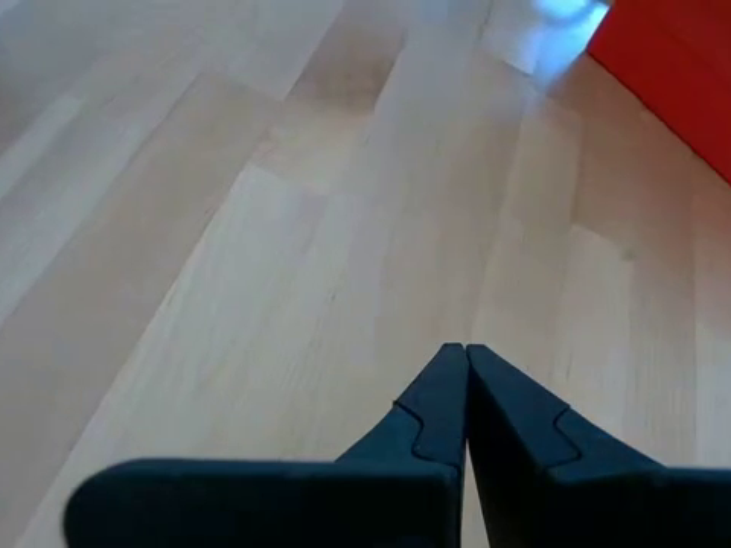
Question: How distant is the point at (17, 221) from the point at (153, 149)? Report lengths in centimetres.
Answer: About 6.6 centimetres.

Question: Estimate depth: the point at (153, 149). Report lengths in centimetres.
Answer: It's about 25.1 centimetres away.

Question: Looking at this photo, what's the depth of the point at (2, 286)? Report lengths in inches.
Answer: Around 8.2 inches.

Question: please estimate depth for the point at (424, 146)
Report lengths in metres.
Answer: Somewhere near 0.295 metres.

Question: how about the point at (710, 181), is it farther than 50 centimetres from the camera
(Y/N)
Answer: N

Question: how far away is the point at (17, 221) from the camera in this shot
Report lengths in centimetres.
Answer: Roughly 22.1 centimetres.

